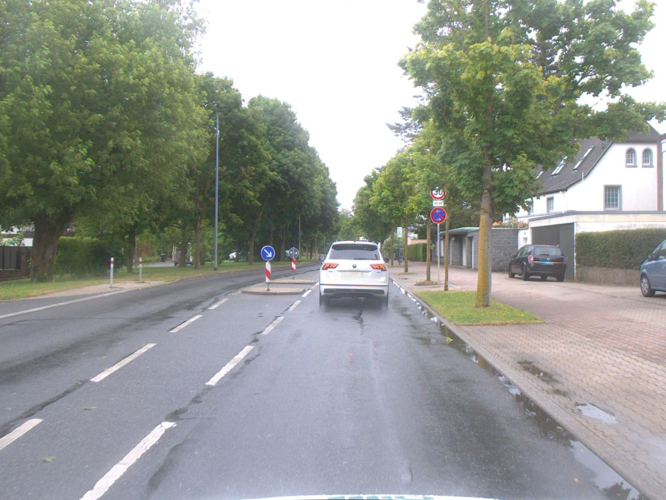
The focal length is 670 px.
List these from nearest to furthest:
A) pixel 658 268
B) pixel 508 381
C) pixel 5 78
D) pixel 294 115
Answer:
pixel 508 381
pixel 658 268
pixel 5 78
pixel 294 115

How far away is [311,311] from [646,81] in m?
8.95

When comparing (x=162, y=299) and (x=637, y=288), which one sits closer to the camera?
(x=162, y=299)

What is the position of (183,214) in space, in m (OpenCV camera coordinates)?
(-9.26, -2.11, 41.84)

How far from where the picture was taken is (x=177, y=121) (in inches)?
1193

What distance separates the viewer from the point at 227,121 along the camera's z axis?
1619 inches

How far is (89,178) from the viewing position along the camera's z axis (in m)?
28.8

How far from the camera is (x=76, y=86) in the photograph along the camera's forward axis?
26.1 meters

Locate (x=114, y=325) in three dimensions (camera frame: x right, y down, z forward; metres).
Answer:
(-4.02, 1.32, 12.44)

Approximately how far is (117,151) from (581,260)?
20665mm

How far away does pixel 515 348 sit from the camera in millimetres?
9900

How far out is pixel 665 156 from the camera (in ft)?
112

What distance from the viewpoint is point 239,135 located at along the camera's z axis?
40.5 meters

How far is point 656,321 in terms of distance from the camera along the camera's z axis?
1244 cm

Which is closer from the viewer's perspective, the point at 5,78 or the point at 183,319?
the point at 183,319

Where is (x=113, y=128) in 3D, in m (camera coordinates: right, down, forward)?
(-8.96, -4.73, 27.63)

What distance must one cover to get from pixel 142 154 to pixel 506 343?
21237mm

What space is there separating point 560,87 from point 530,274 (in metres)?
12.4

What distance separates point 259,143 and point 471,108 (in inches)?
1033

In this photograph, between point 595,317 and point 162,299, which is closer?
point 595,317

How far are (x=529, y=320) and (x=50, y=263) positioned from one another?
26525mm

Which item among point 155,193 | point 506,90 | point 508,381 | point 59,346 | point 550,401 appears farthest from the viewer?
point 155,193

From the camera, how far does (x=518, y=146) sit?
15236 mm
